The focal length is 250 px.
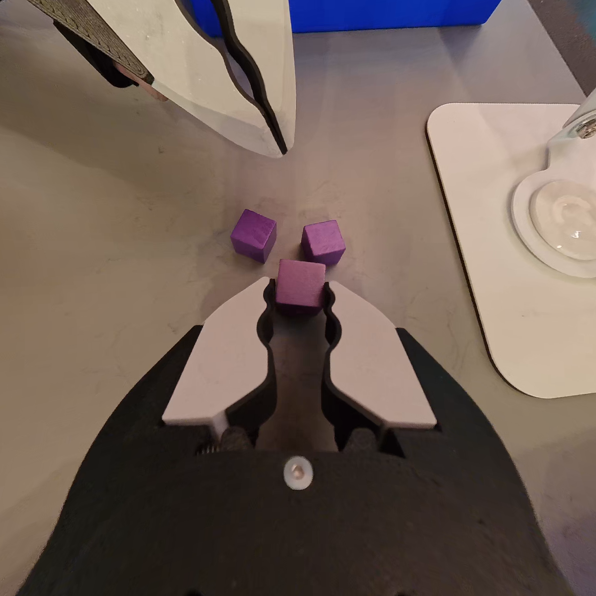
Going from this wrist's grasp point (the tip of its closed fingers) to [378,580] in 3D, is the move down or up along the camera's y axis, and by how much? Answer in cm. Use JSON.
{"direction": "down", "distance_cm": 5.1}

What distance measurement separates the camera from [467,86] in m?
0.22

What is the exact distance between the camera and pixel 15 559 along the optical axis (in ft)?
0.36

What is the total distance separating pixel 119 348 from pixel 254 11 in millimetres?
161

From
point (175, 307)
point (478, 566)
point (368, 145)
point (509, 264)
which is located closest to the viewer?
point (478, 566)

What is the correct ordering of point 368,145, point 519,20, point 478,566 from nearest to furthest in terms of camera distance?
point 478,566, point 368,145, point 519,20

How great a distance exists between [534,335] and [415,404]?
0.15 m

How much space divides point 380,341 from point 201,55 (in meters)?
0.12

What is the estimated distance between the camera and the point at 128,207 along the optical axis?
0.527 feet

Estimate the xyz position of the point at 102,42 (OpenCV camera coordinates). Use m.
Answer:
(-0.063, -0.082, 0.080)

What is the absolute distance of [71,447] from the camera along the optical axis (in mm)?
124

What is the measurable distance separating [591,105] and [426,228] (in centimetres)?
14.1

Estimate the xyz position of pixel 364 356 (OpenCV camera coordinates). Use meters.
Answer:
(0.022, 0.019, 0.082)

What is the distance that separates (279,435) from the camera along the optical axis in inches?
5.28

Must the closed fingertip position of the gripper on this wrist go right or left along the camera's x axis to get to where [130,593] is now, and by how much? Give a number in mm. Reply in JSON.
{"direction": "left", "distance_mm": 25}

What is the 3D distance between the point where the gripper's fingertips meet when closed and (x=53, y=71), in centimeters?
24.1

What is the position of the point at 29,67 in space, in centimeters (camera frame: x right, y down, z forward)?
(-19.5, -16.7, 18.1)

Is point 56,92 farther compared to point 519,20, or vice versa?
point 519,20

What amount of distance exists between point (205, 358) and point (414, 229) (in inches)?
6.34

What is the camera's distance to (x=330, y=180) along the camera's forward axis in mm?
180

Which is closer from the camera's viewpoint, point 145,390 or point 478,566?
point 478,566

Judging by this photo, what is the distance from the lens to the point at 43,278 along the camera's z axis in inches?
5.67

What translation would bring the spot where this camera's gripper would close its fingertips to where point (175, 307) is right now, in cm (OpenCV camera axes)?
(-7.2, 1.3, 0.2)

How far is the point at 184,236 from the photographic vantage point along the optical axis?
6.25 inches

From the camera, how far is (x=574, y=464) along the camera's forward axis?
0.14 meters

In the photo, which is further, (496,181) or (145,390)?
(496,181)
